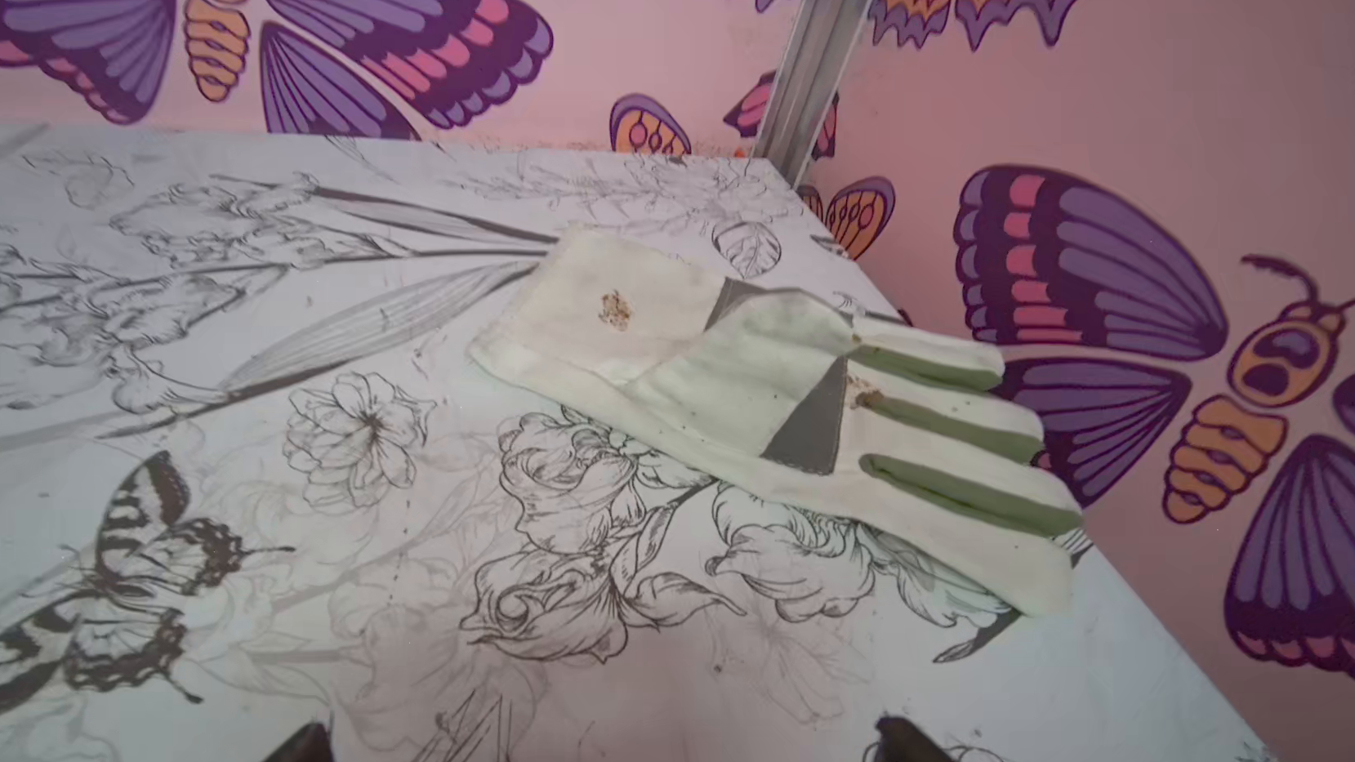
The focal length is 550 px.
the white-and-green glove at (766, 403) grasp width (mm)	74
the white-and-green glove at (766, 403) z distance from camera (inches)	8.5
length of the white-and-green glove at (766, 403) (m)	0.257
